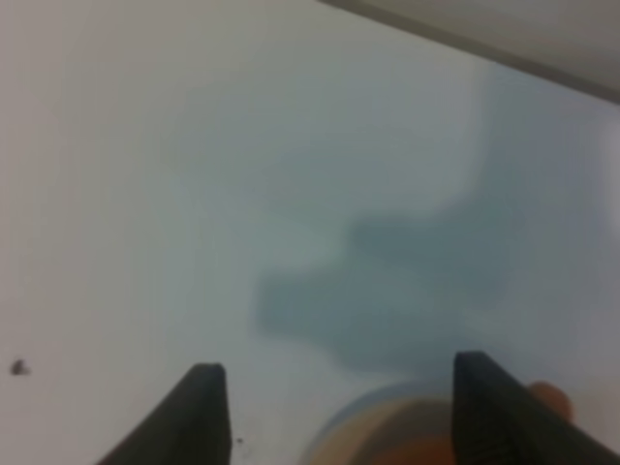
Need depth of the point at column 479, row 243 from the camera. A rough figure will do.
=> The depth is 24 cm.
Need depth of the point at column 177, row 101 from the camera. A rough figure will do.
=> The depth is 25 cm.
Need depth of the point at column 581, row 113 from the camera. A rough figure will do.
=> The depth is 25 cm.
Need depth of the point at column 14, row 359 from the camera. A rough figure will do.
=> The depth is 22 cm.
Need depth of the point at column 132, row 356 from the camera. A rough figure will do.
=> The depth is 23 cm.
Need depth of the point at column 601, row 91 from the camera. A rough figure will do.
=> The depth is 31 cm.
